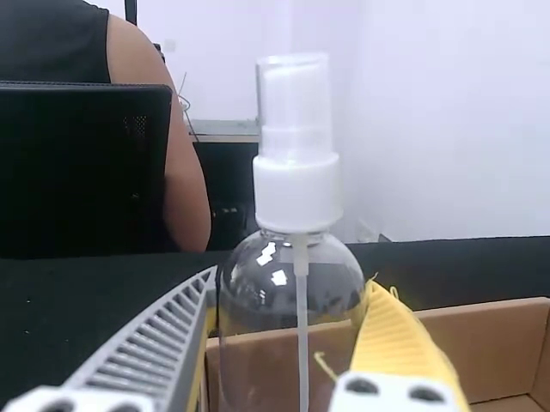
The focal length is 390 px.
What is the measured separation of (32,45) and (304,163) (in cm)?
60.8

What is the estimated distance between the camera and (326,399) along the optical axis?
0.110 meters

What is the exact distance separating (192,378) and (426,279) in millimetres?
288

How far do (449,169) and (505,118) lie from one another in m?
0.225

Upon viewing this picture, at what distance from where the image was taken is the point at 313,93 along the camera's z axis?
3.62 inches

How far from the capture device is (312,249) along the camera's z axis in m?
0.105

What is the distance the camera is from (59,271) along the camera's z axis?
1.042 ft

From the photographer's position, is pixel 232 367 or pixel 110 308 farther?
pixel 110 308

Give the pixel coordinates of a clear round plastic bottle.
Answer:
(288,287)

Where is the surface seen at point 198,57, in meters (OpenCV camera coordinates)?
(-0.358, -0.764, 2.089)

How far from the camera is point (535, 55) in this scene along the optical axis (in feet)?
2.883

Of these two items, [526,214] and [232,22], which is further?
[232,22]

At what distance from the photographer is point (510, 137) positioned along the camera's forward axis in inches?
37.21

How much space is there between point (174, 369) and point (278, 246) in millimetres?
40

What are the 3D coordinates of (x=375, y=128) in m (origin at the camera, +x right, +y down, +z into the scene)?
(0.431, -0.282, 1.528)

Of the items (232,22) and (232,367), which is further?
(232,22)

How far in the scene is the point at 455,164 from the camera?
3.675 ft

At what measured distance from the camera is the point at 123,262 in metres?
0.340
